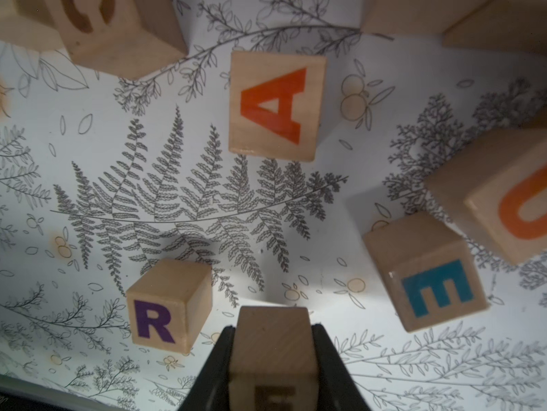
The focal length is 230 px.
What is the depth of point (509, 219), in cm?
7.2
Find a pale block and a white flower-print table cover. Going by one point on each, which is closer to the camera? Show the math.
Pale block: pixel (272, 369), depth ≈ 7.3 cm
White flower-print table cover: pixel (92, 178), depth ≈ 12.3 cm
Compare the depths: 7.3 < 12.3
Closer: pale block
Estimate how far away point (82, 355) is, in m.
0.165
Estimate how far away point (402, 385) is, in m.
0.131
